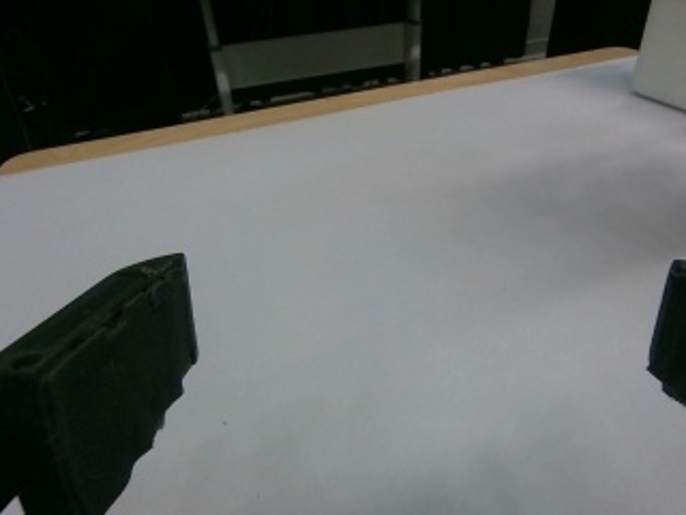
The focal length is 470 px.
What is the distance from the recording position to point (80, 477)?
6.3 centimetres

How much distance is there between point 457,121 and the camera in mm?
421

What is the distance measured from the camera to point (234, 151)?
39.1cm

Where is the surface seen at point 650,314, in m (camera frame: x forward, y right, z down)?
(0.217, 0.152, 0.028)

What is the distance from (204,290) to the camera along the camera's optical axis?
0.26m

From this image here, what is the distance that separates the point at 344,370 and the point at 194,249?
131mm

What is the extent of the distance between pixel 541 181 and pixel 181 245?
0.812ft

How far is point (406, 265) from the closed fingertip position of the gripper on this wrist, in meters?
0.15

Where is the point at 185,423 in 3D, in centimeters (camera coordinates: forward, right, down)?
(19.0, -6.2, 6.6)

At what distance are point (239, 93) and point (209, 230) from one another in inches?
62.61

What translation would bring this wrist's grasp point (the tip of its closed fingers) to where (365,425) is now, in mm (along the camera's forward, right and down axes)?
(70, -9, 59)

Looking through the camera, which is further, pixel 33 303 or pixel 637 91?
pixel 637 91

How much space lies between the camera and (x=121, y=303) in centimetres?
7.3

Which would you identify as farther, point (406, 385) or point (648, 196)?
point (648, 196)

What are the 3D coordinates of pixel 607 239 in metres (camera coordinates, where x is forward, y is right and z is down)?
(0.266, 0.159, -0.011)

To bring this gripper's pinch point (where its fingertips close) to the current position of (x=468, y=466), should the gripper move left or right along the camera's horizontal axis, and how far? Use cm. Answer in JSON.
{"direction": "right", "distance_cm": 2.7}

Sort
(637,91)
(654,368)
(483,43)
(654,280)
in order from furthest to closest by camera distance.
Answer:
(483,43), (637,91), (654,280), (654,368)

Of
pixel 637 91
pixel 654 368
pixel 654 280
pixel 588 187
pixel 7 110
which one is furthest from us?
pixel 7 110

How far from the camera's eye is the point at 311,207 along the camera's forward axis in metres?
0.32

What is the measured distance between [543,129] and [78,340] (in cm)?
41.3

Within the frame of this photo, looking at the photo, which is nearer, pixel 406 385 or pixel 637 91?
pixel 406 385

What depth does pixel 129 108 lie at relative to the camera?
1.71 meters

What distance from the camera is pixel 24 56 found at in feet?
5.65

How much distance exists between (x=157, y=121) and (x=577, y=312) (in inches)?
68.16

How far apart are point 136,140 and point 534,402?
1.418 ft

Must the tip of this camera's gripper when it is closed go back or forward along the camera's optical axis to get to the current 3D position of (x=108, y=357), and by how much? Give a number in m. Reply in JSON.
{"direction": "back", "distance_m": 0.045}

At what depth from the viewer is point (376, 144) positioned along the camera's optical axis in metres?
0.39
